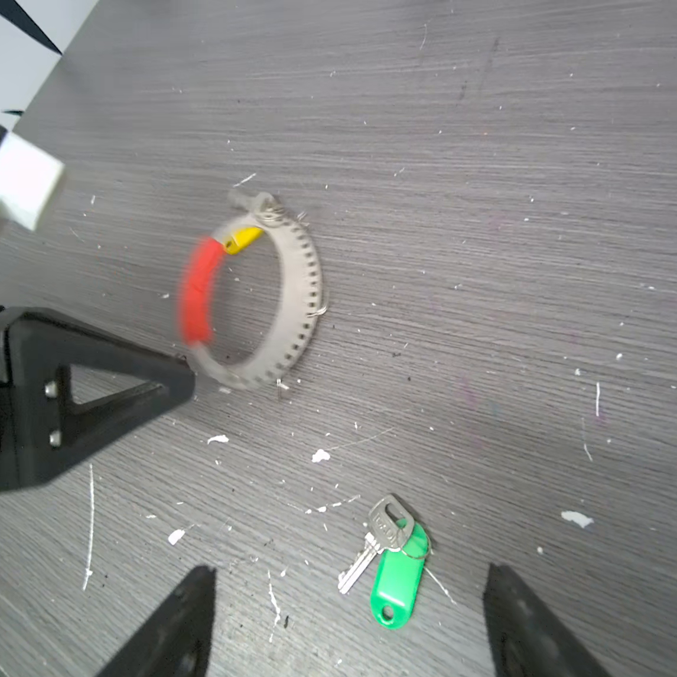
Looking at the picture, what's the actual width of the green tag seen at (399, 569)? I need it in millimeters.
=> 21 millimetres
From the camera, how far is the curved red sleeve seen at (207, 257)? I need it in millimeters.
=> 324 millimetres
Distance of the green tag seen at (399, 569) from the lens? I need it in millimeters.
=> 202 millimetres
